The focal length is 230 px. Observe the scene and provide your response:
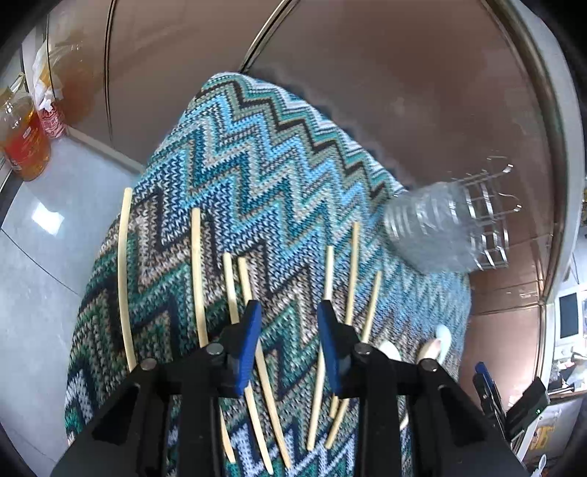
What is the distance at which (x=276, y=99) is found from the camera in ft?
0.68

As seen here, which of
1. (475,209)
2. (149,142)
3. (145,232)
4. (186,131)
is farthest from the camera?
(149,142)

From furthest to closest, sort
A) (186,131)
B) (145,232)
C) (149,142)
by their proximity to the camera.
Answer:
(149,142), (186,131), (145,232)

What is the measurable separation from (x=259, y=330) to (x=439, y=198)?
20.5 centimetres

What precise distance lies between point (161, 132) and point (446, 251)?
50.2cm

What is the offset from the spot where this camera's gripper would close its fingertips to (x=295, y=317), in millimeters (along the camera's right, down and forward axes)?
(4, 19, 37)

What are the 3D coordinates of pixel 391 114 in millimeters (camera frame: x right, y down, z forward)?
(122, -161, 218)

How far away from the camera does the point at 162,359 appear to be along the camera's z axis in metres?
0.11

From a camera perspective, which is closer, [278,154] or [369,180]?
[278,154]

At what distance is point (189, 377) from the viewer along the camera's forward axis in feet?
0.20

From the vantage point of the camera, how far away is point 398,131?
0.774ft

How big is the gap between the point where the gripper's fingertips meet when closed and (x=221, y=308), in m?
0.05

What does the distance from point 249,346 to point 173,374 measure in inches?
1.36

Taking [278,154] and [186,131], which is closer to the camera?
[186,131]

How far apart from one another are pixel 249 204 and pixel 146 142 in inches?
15.97

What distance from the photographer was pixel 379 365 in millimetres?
69

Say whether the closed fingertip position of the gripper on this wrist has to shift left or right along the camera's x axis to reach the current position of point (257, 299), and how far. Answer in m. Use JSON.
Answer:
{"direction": "left", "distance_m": 0.023}

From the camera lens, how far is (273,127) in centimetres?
19.5

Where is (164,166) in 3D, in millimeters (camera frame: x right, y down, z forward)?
(-85, -54, 128)

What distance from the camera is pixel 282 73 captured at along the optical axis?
209 mm

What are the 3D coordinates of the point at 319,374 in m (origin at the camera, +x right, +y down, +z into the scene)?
(0.024, 0.106, 0.165)

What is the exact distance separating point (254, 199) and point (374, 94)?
0.19m

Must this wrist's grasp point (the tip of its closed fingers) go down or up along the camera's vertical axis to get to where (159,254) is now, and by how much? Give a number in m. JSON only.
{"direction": "up", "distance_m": 0.030}

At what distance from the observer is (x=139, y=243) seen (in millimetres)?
115

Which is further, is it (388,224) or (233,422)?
(388,224)

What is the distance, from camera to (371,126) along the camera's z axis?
24.7 centimetres

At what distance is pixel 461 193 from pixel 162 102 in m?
0.44
